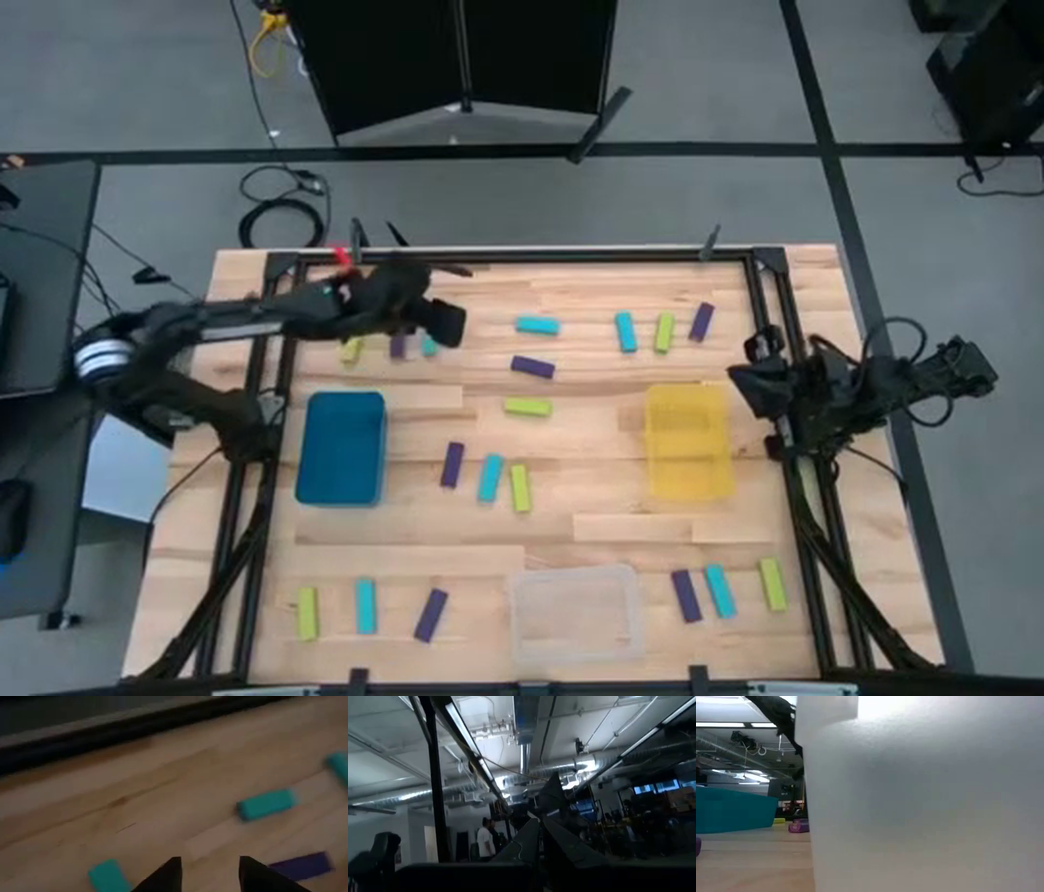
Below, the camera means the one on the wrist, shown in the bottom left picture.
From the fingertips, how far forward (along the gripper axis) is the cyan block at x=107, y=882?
2.7 inches

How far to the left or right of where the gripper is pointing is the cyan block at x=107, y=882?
3.1 inches to the left

